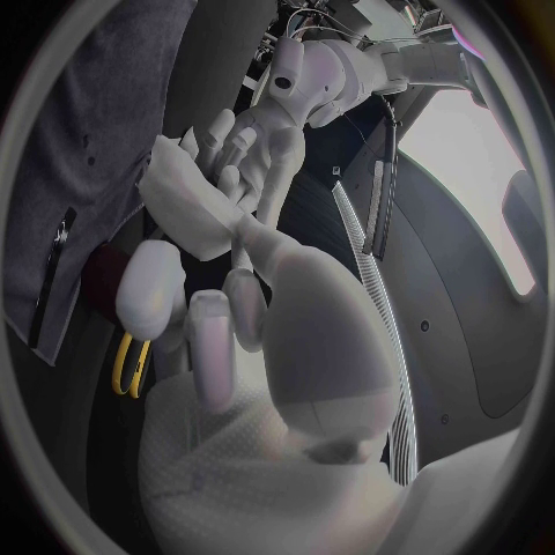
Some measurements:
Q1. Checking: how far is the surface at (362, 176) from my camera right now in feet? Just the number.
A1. 5.6

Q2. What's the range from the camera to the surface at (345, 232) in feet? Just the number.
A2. 5.7

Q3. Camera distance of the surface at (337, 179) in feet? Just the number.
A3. 6.9

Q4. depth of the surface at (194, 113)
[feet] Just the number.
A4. 0.8

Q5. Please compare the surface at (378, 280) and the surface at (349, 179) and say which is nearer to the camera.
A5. surface at (378, 280)

